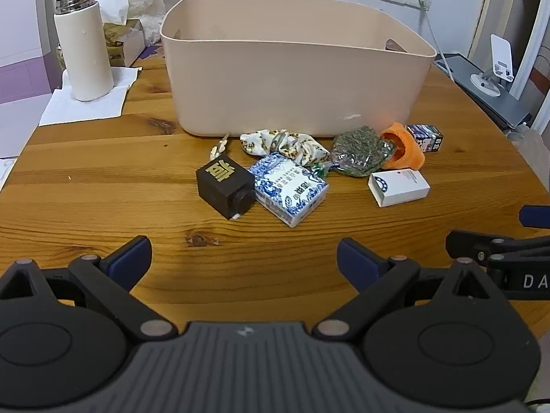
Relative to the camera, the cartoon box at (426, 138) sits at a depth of 31.2 centimeters.
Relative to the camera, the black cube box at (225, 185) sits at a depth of 23.9 centimeters.
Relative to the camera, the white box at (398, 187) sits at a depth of 26.4 centimeters.
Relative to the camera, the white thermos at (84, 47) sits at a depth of 33.2 centimeters.
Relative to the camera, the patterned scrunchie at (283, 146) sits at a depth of 27.4 centimeters.
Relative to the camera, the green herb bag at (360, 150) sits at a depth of 28.8 centimeters.
